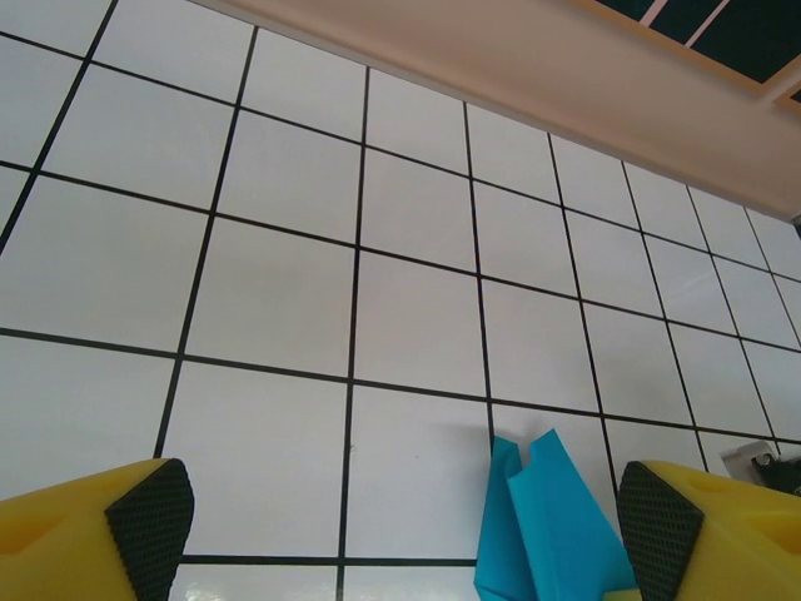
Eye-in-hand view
How far is the creased teal-blue paper sheet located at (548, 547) from the end effector fingertips? In cm, please. Answer in JSON. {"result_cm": 24.6}
